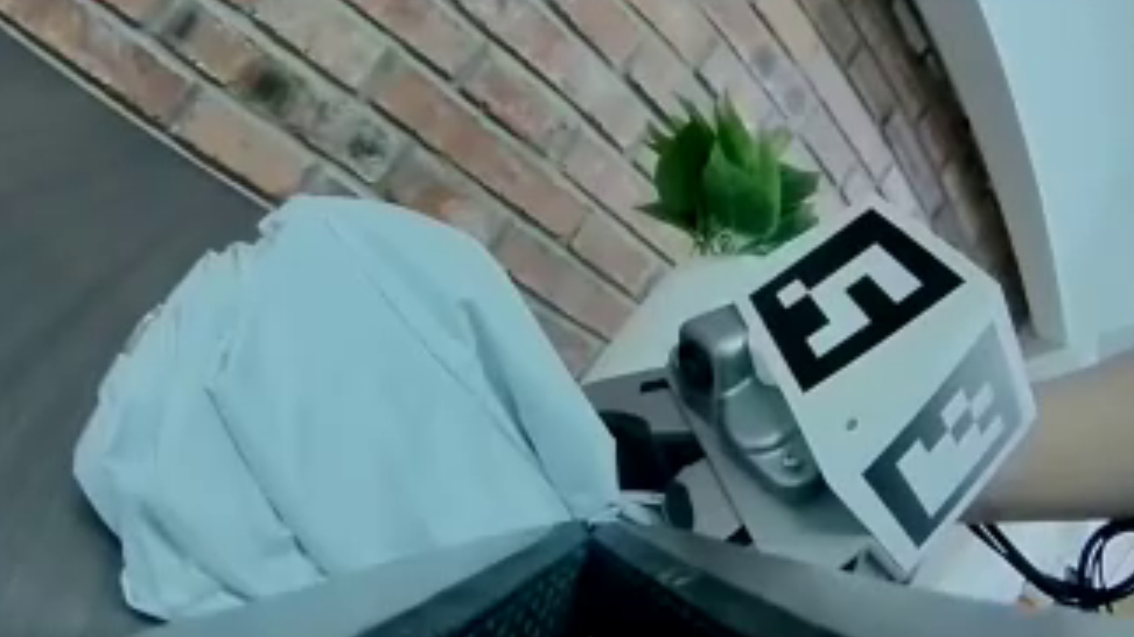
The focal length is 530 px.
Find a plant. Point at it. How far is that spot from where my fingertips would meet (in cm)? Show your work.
Where the fingertips would meet: pixel (633, 516), depth ~ 11.0 cm
Plant: pixel (733, 176), depth ~ 33.9 cm
Ahead = object depth - fingertip depth = 33.9 - 11.0 = 22.9 cm
Right of the fingertips ~ 8.2 cm
Down from the fingertips ~ -11.8 cm
Total distance = sqrt(ahead**2 + right**2 + down**2) = sqrt(22.9**2 + 8.2**2 + (-11.8)**2) = 27.0 cm
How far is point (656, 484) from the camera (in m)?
0.179
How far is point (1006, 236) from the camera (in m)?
1.017
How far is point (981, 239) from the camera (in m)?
0.967
